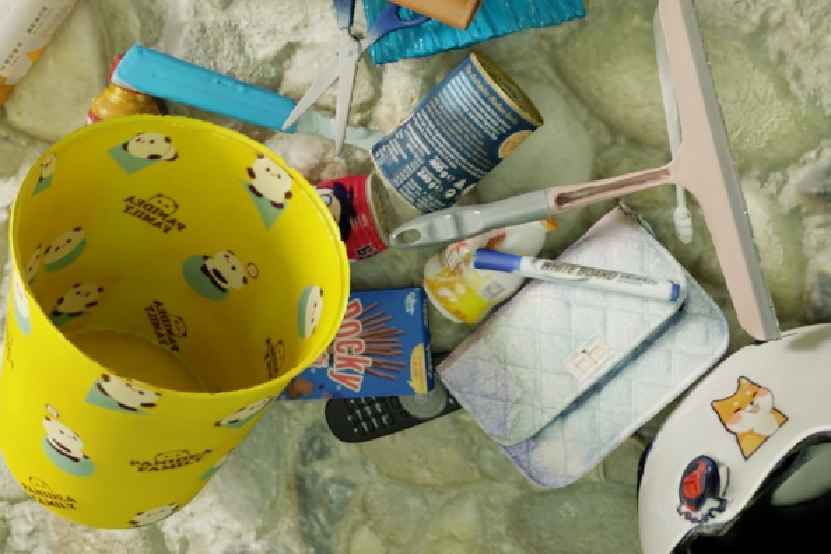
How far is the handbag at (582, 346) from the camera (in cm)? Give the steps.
Endpoints: (490, 439), (684, 268)
Physical size: about 19.1 cm
Size in pixels = sqrt((684 - 490)^2 + (439 - 268)^2) = 259 px
Focal length: about 1280 px
Distance = focal length * physical size / size in pixels = 1280 * 19.1 / 259 = 94.4 cm
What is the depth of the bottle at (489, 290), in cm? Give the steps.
Endpoints: (441, 314), (556, 220)
Physical size: about 11.3 cm
Size in pixels = sqrt((556 - 441)^2 + (314 - 220)^2) = 149 px
Distance = focal length * physical size / size in pixels = 1280 * 11.3 / 149 = 97.1 cm
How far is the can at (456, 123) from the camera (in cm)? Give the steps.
Endpoints: (396, 193), (514, 81)
Physical size: about 12.1 cm
Size in pixels = sqrt((514 - 396)^2 + (193 - 81)^2) = 163 px
Distance = focal length * physical size / size in pixels = 1280 * 12.1 / 163 = 95.0 cm
